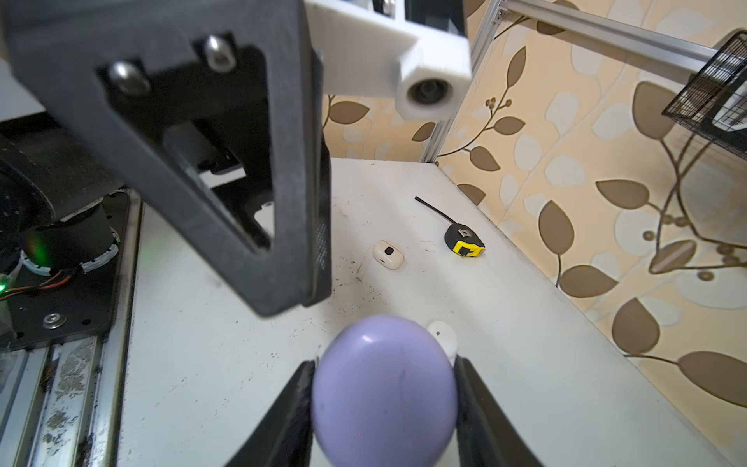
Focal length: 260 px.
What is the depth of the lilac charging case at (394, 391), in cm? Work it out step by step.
True size ≈ 4.7 cm
Endpoints: (311, 391), (457, 391)
Size in the image = 457 - 311 = 146 px
Distance = focal length * true size / size in the image = 260 * 4.7 / 146 = 8.4 cm
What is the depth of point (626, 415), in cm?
39.8
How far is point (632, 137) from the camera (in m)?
0.484
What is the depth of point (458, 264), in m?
0.526
